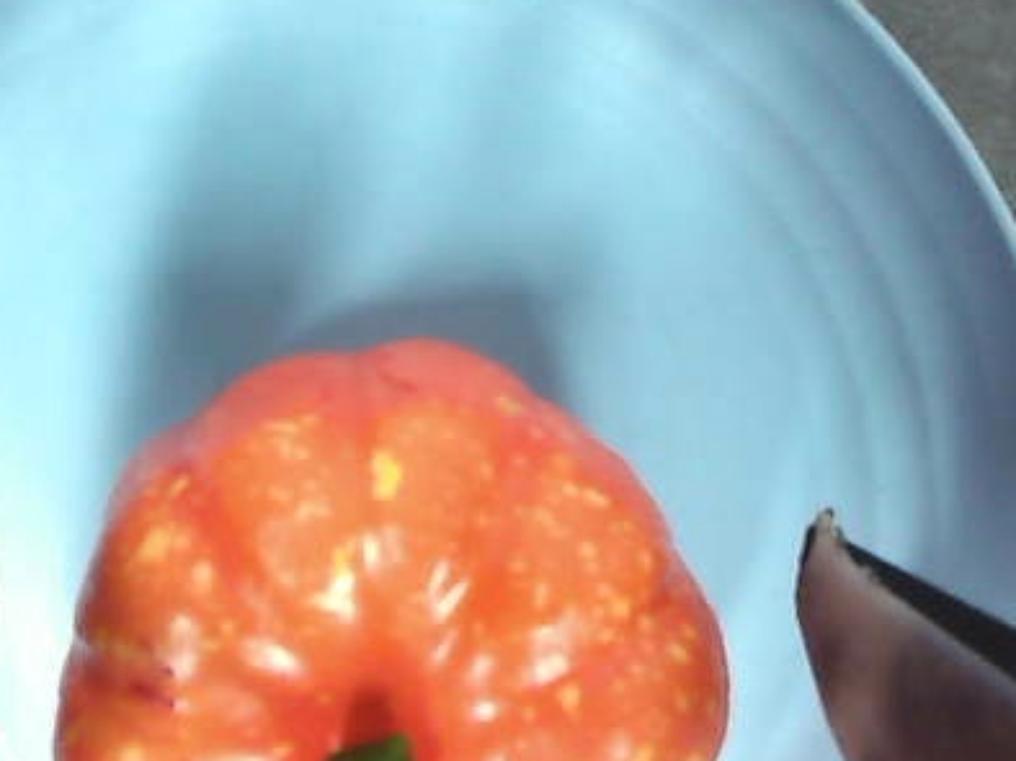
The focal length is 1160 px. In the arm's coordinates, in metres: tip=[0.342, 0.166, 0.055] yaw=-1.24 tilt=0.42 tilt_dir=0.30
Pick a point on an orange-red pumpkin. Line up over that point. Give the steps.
Orange-red pumpkin: at (393, 646)
Going straight down, the gripper lands at: (396, 556)
Offset right in the image ≈ 0.000 m
Offset up in the image ≈ -0.007 m
Image right, in the arm's axes = (cos(yaw), sin(yaw)) = (cos(-1.24), sin(-1.24)) = (0.325, -0.946)
Image up, in the arm's axes = (-sin(yaw), cos(yaw)) = (0.946, 0.325)
Move = offset right · image right + offset up · image up = 0.000 · (0.325, -0.946) + (-0.007) · (0.946, 0.325) = (-0.007, -0.002) m
Goal = tip + move = (0.342, 0.166) + (-0.007, -0.002) = (0.335, 0.164) m
Length of the move = √((-0.007)² + (-0.002)²) = 0.007 m
Lined up before the move (within 0.02 m)? 0.007 < 0.02, so yes
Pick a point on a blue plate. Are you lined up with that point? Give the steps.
Blue plate: at (326, 52)
Going straight down, the gripper lands at: (396, 556)
Offset right in the image ≈ -0.011 m
Offset up in the image ≈ 0.069 m
Image right, in the arm's axes = (cos(yaw), sin(yaw)) = (cos(-1.24), sin(-1.24)) = (0.325, -0.946)
Image up, in the arm's axes = (-sin(yaw), cos(yaw)) = (0.946, 0.325)
Move = offset right · image right + offset up · image up = -0.011 · (0.325, -0.946) + 0.069 · (0.946, 0.325) = (0.062, 0.033) m
Goal = tip + move = (0.342, 0.166) + (0.062, 0.033) = (0.404, 0.199) m
Length of the move = √(0.062² + 0.033²) = 0.070 m
Lined up (within 0.02 m)? 0.070 ≥ 0.02, so no
